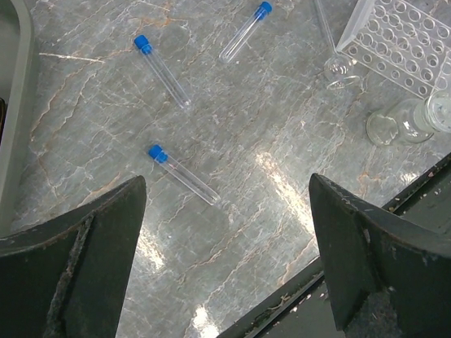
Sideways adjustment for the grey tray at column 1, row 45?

left by 8.8 inches

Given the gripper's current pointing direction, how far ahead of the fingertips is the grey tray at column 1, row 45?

7.5 inches

